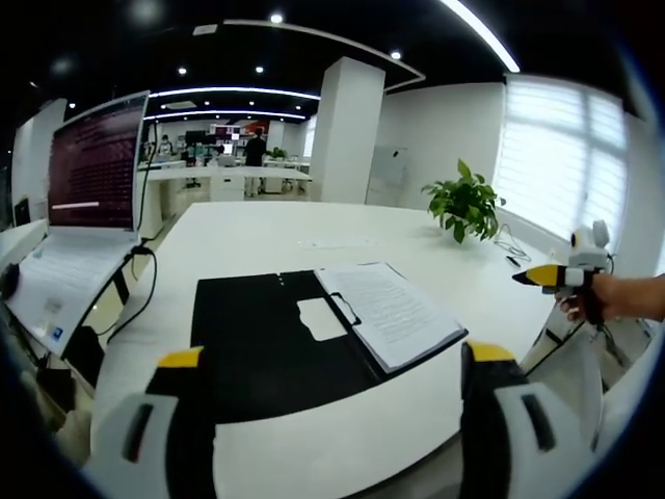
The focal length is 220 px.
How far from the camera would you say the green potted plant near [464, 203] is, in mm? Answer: 822 mm
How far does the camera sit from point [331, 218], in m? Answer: 0.958 m
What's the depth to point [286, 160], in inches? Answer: 209.2 in
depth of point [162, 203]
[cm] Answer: 239.4 cm
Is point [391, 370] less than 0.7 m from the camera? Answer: yes
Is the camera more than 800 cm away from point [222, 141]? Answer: no
